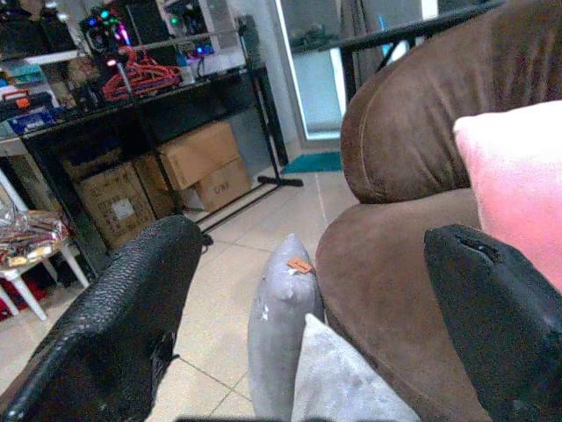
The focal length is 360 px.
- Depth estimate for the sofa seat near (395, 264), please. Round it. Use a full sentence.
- The sofa seat near (395, 264) has a depth from the camera of 22 inches.
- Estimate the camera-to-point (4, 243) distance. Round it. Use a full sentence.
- The range from the camera to point (4, 243) is 54 inches.
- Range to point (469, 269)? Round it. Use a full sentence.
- The camera is separated from point (469, 269) by 3 inches.
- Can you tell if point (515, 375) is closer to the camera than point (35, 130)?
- yes
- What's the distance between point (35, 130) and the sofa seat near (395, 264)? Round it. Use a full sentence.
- The distance separating point (35, 130) and the sofa seat near (395, 264) is roughly 56 inches.
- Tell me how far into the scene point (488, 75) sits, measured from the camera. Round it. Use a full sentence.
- Point (488, 75) sits 28 inches from the camera.
